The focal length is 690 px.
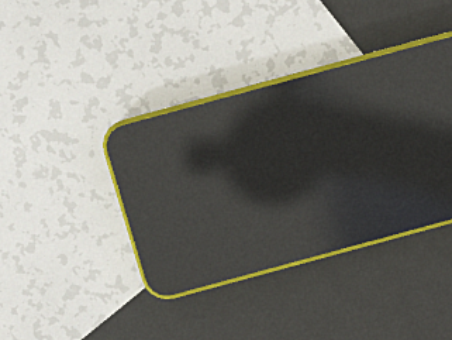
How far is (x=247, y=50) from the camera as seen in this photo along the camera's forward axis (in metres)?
0.28

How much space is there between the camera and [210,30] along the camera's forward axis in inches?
10.99

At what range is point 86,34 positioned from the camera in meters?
0.28

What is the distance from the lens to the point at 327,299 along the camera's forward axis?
294mm

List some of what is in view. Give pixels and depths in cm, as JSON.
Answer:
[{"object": "phone", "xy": [308, 164], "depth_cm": 27.6}]

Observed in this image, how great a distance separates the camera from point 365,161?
274mm
